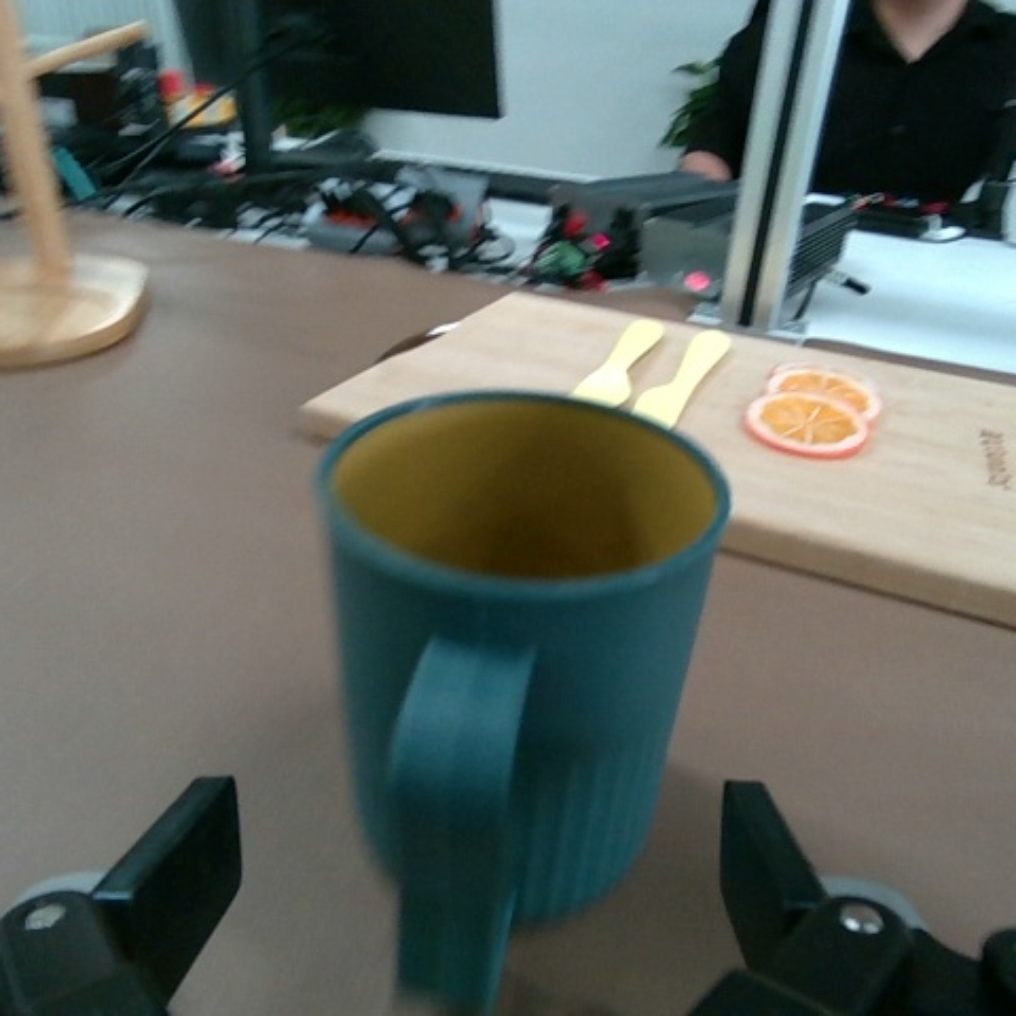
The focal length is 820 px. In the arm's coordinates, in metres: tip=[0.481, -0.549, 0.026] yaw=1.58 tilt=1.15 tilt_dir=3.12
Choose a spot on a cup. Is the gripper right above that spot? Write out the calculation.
Cup: at (521, 538)
Going straight down, the gripper lands at: (480, 827)
Error right in the image ≈ 0.007 m
Error up in the image ≈ 0.068 m
Image right, in the arm's axes = (cos(yaw), sin(yaw)) = (cos(1.58), sin(1.58)) = (-0.009, 1.000)
Image up, in the arm's axes = (-sin(yaw), cos(yaw)) = (-1.000, -0.009)
Move = error right × image right + error up × image up = 0.007 × (-0.009, 1.000) + 0.068 × (-1.000, -0.009) = (-0.068, 0.006) m
Target = tip + move = (0.481, -0.549) + (-0.068, 0.006) = (0.413, -0.543) m
Distance to move = √((-0.068)² + 0.006²) = 0.068 m
Lined up (within 0.02 m)? 0.068 ≥ 0.02, so no
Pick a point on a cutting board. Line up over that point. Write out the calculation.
Cutting board: at (940, 517)
Going straight down, the gripper lands at: (480, 827)
Error right in the image ≈ 0.179 m
Error up in the image ≈ 0.175 m
Image right, in the arm's axes = (cos(yaw), sin(yaw)) = (cos(1.58), sin(1.58)) = (-0.009, 1.000)
Image up, in the arm's axes = (-sin(yaw), cos(yaw)) = (-1.000, -0.009)
Move = error right × image right + error up × image up = 0.179 × (-0.009, 1.000) + 0.175 × (-1.000, -0.009) = (-0.177, 0.177) m
Target = tip + move = (0.481, -0.549) + (-0.177, 0.177) = (0.304, -0.372) m
Distance to move = √((-0.177)² + 0.177²) = 0.250 m
Already lined up (within 0.02 m)? 0.250 ≥ 0.02, so no
